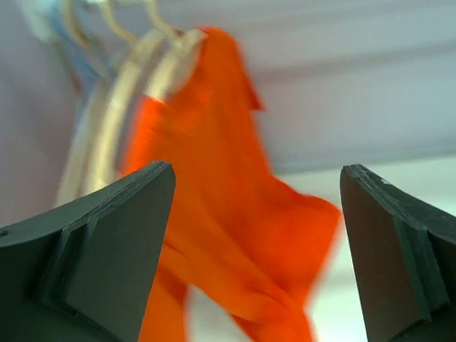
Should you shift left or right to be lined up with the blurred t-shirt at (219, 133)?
left
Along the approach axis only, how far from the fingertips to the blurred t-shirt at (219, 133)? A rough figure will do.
25 cm
